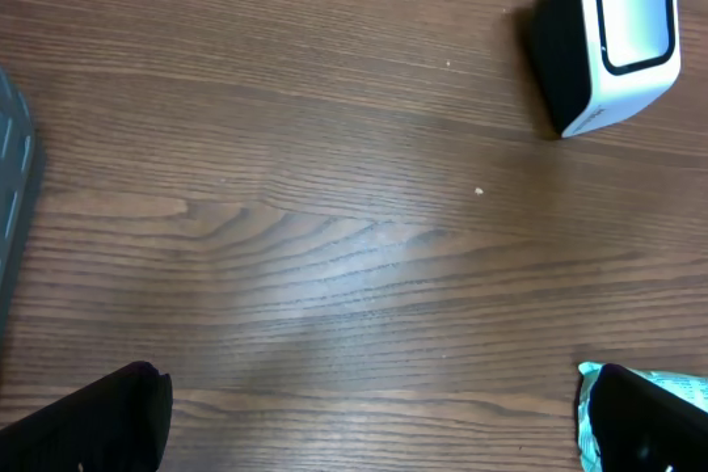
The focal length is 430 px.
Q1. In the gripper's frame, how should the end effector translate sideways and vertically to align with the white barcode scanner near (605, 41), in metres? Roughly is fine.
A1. Right 0.17 metres / up 0.07 metres

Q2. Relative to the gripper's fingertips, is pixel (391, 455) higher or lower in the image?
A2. Lower

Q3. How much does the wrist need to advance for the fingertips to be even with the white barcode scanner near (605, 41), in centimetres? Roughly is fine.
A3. 26 centimetres

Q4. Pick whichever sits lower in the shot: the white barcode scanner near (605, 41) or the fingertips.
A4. The fingertips

